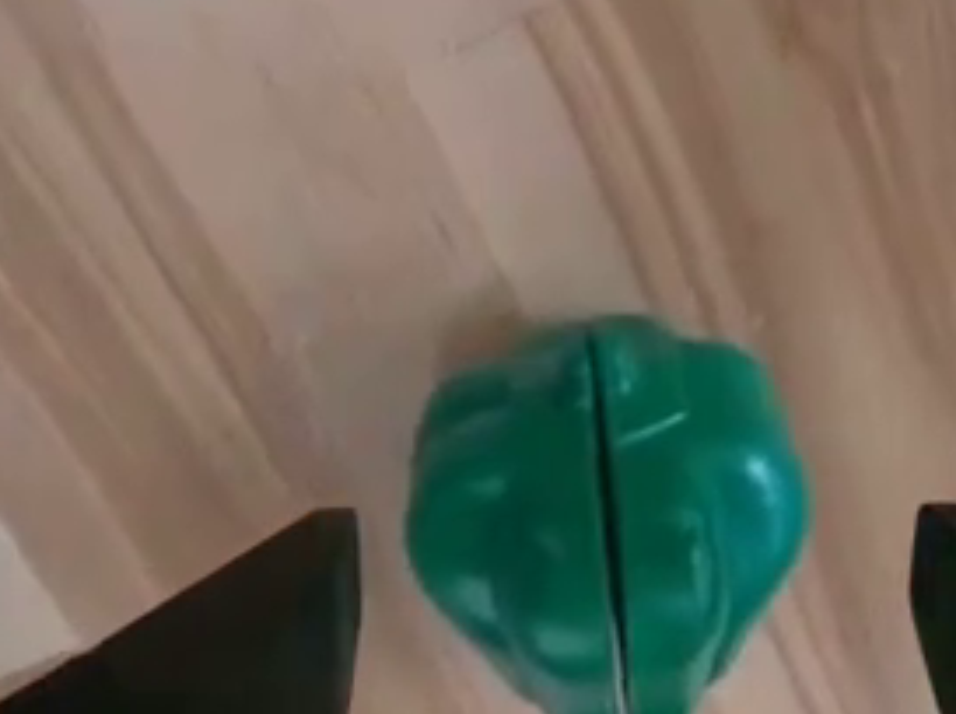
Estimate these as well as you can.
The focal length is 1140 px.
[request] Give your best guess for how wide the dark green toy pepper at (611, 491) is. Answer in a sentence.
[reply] I'd put it at 48 millimeters.
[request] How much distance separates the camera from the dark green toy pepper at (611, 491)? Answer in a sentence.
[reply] The depth is 126 millimeters.
